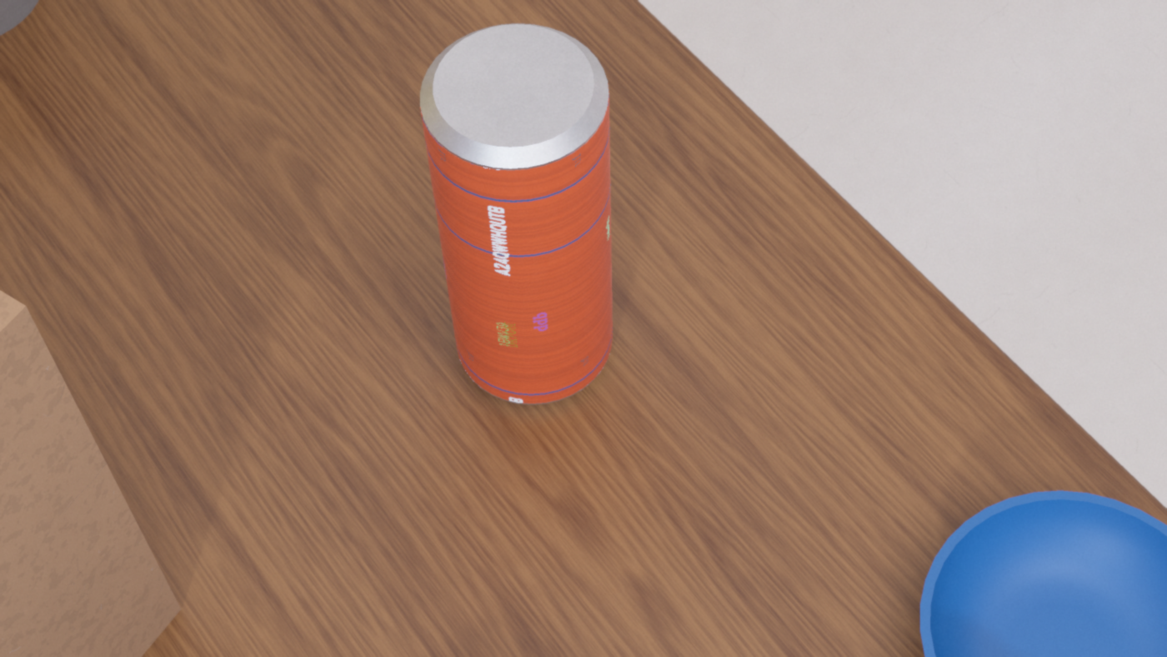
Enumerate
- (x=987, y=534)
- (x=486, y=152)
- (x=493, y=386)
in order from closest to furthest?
(x=486, y=152) < (x=987, y=534) < (x=493, y=386)

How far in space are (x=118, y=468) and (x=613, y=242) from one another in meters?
0.186

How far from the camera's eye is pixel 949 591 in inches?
21.10

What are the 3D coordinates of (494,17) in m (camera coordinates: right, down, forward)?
(-0.034, -0.121, 0.688)

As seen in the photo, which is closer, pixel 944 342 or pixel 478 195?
pixel 478 195

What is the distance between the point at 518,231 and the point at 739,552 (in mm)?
132

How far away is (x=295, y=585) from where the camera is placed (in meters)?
0.557

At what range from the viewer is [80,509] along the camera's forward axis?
0.474 meters

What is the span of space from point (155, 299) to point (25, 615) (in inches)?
6.62

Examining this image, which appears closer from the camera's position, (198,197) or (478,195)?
(478,195)

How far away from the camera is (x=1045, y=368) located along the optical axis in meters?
1.640

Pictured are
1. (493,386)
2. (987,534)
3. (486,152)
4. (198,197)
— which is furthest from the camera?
(198,197)

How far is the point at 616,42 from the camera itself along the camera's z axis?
67.9cm

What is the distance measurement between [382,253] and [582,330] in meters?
0.101

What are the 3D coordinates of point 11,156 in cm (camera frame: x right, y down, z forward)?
(-21.2, -6.4, 65.5)

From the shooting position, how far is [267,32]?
27.02 inches

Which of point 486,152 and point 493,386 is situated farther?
point 493,386

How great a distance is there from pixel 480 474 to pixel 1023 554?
0.174 meters

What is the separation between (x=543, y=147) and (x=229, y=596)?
18.3 cm

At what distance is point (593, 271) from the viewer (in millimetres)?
541

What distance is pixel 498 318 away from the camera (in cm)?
54.6

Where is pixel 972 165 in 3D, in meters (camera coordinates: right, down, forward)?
(0.389, -0.163, 1.772)

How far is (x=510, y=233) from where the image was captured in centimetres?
50.7
